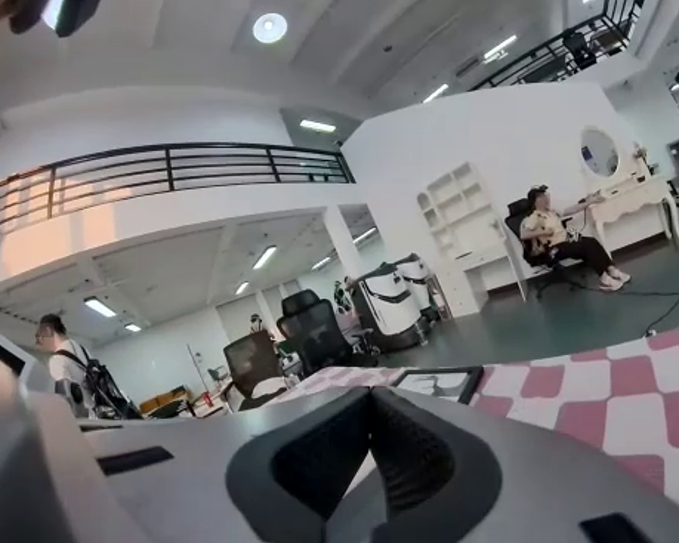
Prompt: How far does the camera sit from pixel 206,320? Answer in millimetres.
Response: 6402 millimetres

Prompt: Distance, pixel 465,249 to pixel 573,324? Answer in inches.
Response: 71.0 inches

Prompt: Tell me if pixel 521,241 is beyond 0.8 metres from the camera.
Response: yes

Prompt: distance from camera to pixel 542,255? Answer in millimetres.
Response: 1777 millimetres

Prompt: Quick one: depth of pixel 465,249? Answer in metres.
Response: 2.787 metres

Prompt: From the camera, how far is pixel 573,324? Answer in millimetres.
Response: 1135 millimetres

